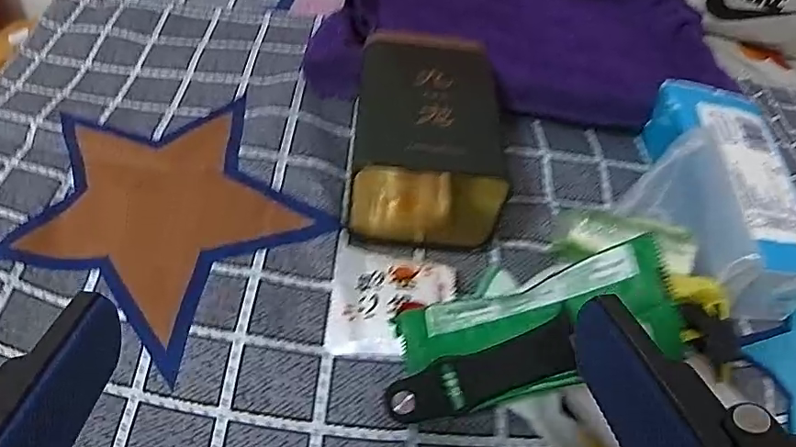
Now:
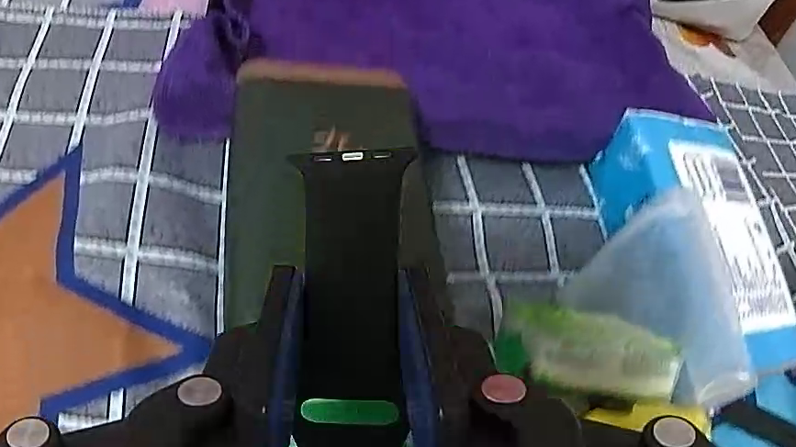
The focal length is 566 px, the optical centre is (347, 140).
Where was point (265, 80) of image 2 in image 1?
[387, 42]
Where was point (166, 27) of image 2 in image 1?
[311, 25]
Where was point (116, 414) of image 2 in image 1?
[258, 264]
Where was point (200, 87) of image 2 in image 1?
[338, 55]
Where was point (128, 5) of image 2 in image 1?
[280, 8]
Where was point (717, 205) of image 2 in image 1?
[738, 148]
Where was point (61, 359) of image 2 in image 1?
[221, 223]
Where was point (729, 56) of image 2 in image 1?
[785, 68]
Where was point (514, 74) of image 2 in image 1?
[582, 69]
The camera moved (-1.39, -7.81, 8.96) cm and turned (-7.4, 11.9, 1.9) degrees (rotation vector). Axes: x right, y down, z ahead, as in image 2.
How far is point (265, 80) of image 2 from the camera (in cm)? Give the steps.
In image 1: (387, 42)
Lens distortion: small
Corrected for the turn = (387, 42) rotated by (7.4, -11.9, -1.9) degrees = (263, -36)
Parallax in y = -36 - 80 = -116 px
Pixels from centre = -36 - 140 = -176 px
Depth = (focal length * move down - pixels from centre * move ahead) / parallax = (566 * (-7.81) - (-176) * 8.96) / (-116) = (-4420.46 - (-1576.96)) / (-116) = -2843.5 / (-116) = 24.5 cm
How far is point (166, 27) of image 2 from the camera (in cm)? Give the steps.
In image 1: (311, 25)
Lens distortion: too large to triangulate
Depth by eye ≈ 33.0 cm
